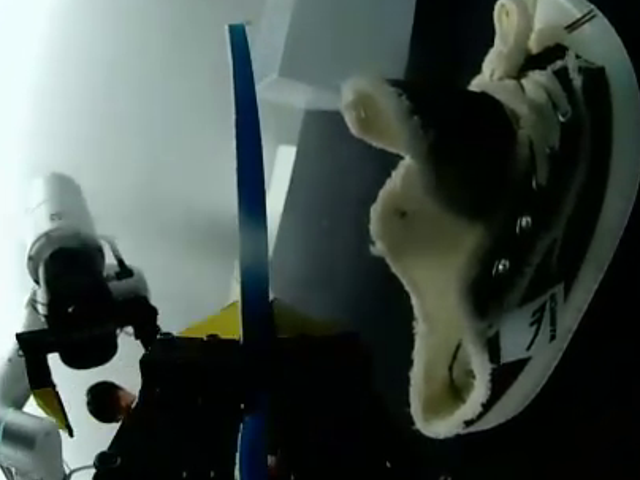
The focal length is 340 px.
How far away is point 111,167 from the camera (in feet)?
4.341

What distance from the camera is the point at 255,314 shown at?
0.087 meters

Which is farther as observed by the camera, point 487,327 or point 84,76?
point 84,76

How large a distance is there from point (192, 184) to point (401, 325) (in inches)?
55.08

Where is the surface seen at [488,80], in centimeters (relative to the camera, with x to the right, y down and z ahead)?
(7.8, -6.6, 12.3)

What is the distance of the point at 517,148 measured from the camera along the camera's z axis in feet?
0.346

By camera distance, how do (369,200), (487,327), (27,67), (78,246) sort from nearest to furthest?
(487,327)
(78,246)
(369,200)
(27,67)

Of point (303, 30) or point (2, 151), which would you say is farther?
point (2, 151)

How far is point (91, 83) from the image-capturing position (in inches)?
45.74

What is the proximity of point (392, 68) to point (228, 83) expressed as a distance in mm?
1278

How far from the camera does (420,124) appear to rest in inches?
3.81

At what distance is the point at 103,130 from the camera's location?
4.127 ft

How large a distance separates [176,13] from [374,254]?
1.509 metres

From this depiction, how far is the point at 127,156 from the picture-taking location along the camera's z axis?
1334mm

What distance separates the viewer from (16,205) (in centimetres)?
116.8

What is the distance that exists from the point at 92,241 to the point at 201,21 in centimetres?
140.7

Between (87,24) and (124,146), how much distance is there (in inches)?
26.13

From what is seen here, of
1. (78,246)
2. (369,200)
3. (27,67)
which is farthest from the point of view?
(27,67)

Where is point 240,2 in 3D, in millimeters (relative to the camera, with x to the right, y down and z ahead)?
(-342, -1114, 1256)

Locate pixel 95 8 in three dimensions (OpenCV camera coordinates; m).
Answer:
(-1.039, -1.081, 1.037)

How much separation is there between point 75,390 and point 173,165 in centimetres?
143.6

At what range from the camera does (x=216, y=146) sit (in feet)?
4.778

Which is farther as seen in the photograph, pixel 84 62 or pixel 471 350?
pixel 84 62
